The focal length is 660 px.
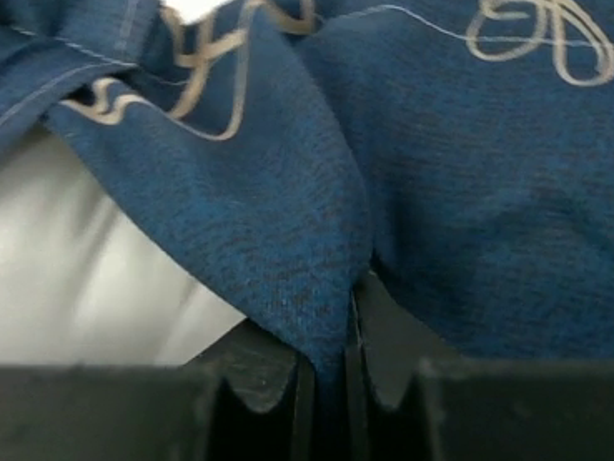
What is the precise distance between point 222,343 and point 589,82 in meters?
0.100

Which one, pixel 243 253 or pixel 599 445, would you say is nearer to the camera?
pixel 599 445

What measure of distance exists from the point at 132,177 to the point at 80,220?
1.30 inches

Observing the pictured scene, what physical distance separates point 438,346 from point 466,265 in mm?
51

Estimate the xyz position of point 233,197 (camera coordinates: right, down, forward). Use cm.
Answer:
(-1.3, -0.6, 11.9)

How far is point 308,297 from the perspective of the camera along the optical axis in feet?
0.333

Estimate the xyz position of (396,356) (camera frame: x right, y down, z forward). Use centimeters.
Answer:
(1.1, 1.6, 8.3)

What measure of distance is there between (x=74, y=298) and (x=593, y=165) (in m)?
0.119

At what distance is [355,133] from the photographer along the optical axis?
0.144m

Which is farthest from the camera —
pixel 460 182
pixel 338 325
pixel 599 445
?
pixel 460 182

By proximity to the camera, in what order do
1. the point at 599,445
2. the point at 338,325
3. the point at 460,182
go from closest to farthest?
the point at 599,445
the point at 338,325
the point at 460,182

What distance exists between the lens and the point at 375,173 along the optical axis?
14.2 cm

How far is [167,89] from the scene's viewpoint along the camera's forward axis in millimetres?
165

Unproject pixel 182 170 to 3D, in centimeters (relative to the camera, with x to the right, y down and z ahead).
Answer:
(-2.4, -1.2, 12.9)

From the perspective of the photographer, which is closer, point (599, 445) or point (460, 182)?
point (599, 445)

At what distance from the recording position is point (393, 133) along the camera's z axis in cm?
14.3

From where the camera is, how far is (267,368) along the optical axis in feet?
0.264

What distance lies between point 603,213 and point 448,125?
37 millimetres

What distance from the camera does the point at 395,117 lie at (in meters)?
0.143

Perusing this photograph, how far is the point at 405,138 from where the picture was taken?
0.142 metres

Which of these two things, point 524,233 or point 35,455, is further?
point 524,233

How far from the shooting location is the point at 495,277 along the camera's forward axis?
5.21 inches
